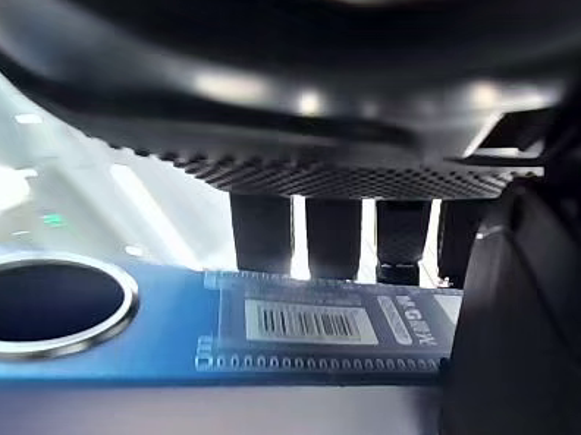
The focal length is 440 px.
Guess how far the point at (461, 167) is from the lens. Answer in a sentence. That's 7.3 cm.
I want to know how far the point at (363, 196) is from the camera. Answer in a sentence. Its depth is about 9.1 cm.
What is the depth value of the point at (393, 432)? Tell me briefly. 7.9 cm from the camera.
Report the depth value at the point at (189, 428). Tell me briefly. Roughly 7.6 cm.
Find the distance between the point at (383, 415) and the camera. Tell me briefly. 7.8 cm from the camera.
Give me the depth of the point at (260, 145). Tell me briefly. 6.1 cm from the camera.
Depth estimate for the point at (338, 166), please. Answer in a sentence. It's roughly 6.5 cm from the lens.
